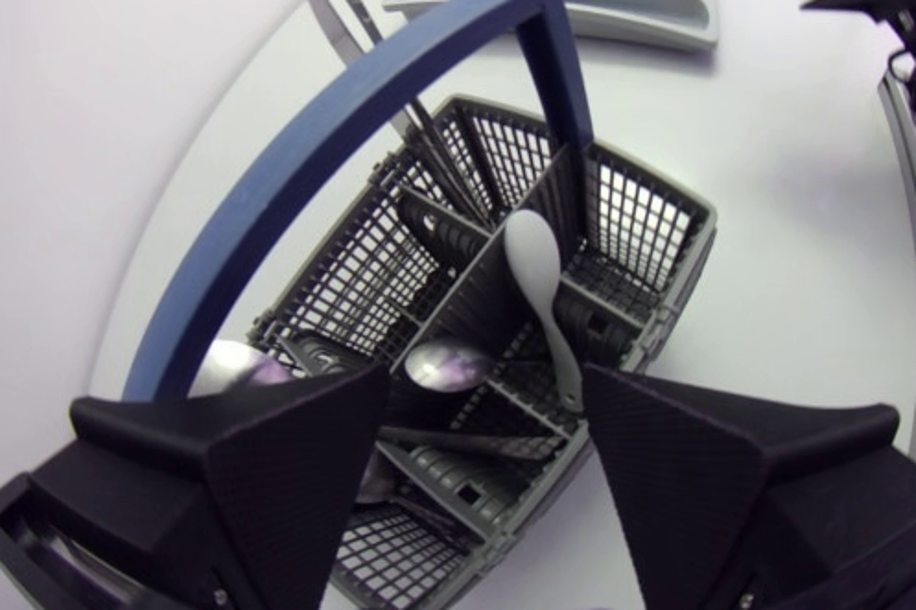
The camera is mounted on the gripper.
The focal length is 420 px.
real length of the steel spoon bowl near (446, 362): 3.4 cm
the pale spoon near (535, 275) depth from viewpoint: 16.6 cm
